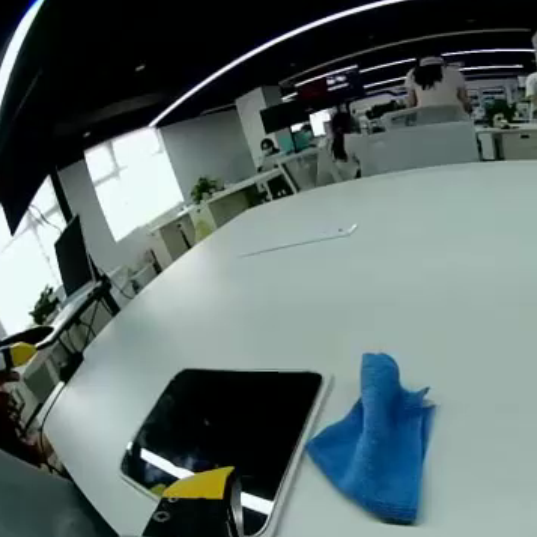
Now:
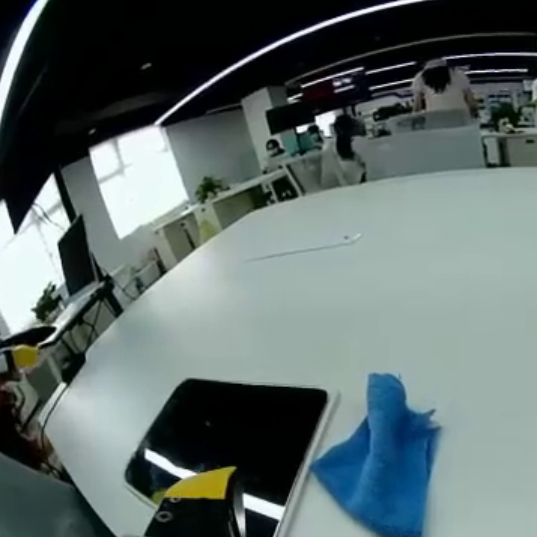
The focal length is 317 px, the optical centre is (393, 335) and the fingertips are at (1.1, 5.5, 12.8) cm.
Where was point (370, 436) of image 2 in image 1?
[364, 415]
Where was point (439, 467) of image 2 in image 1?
[435, 445]
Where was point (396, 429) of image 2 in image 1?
[389, 407]
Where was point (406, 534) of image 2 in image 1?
[401, 512]
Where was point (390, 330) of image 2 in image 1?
[383, 315]
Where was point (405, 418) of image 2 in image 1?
[398, 397]
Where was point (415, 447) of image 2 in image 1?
[409, 425]
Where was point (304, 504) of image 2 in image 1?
[298, 484]
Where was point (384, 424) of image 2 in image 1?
[378, 401]
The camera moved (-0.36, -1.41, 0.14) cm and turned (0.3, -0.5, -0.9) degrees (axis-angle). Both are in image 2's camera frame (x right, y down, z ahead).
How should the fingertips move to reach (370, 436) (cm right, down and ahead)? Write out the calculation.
Match in image 1: (364, 415)
Lens distortion: too large to triangulate
Depth: about 21.0 cm
Right of the camera: about -1.6 cm
Down from the camera: about 7.0 cm
From the fingertips = (right, down, depth) - fingertips = (-1.6, 7.0, 21.0) - (1.1, 5.5, 12.8) = (-2.7, 1.5, 8.2) cm
If I closed now, would that point be between the fingertips? no
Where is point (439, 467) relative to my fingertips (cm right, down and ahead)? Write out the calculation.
Match in image 1: (435, 445)
Lens distortion: too large to triangulate
Depth: about 20.4 cm
Right of the camera: about 3.2 cm
Down from the camera: about 9.1 cm
From the fingertips = (right, down, depth) - fingertips = (3.2, 9.1, 20.4) - (1.1, 5.5, 12.8) = (2.1, 3.6, 7.6) cm
If I closed now, would that point be between the fingertips? no
